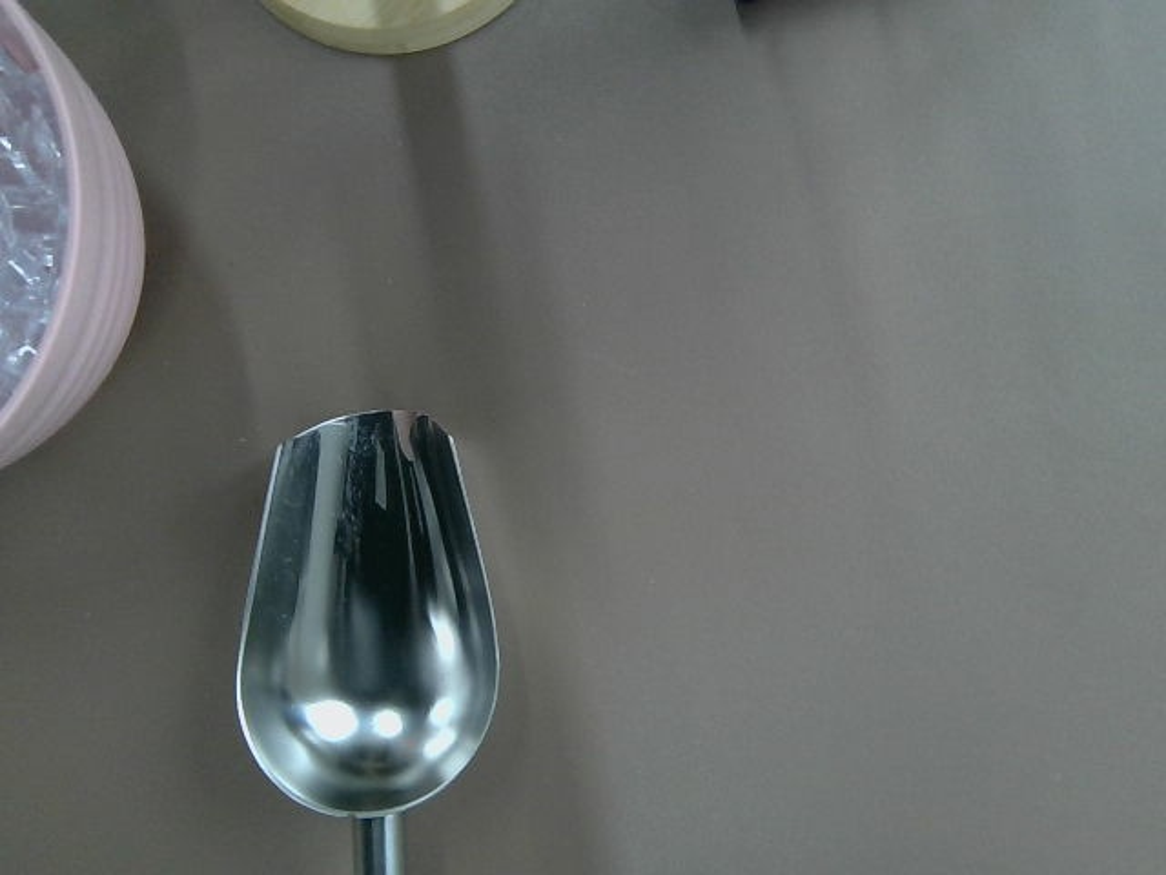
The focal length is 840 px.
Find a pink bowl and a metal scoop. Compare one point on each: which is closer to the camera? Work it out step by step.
Pink bowl: pixel (99, 287), depth ≈ 27.4 cm
Metal scoop: pixel (367, 691), depth ≈ 31.0 cm
Comparison: 27.4 < 31.0
Answer: pink bowl
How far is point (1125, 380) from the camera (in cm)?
33.0
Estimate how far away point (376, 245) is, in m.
0.346
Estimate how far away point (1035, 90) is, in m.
0.332
